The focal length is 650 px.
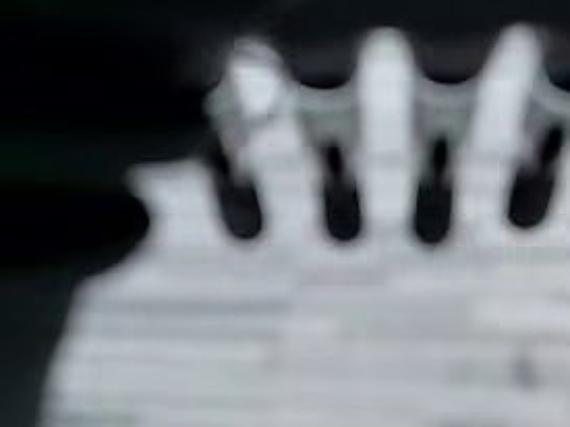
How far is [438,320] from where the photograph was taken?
616mm

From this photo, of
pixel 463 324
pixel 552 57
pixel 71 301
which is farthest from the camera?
pixel 463 324

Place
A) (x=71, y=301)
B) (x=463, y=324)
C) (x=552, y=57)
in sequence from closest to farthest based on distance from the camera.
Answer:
1. (x=552, y=57)
2. (x=71, y=301)
3. (x=463, y=324)

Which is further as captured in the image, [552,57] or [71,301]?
[71,301]

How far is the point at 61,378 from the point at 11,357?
57.8 cm

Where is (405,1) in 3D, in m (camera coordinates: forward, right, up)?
(0.123, 0.022, 0.037)

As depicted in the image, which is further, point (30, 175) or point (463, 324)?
point (463, 324)

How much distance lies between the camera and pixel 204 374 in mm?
658

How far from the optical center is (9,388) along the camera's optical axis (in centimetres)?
17.0

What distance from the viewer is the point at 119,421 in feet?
2.15

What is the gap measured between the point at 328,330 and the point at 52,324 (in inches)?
19.56

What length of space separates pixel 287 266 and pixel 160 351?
0.16 meters

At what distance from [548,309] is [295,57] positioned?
536 mm

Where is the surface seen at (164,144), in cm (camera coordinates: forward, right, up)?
(13.7, -2.2, 1.2)

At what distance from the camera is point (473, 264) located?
2.097ft

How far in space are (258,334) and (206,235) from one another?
142mm

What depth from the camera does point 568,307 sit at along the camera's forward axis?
1.912 ft

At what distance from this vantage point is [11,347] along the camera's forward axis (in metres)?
0.16

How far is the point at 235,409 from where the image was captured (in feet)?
2.06

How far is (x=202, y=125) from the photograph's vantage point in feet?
0.46

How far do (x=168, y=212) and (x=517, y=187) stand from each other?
0.67 m

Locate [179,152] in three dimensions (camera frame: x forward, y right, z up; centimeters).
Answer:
(13.9, -2.0, 1.1)
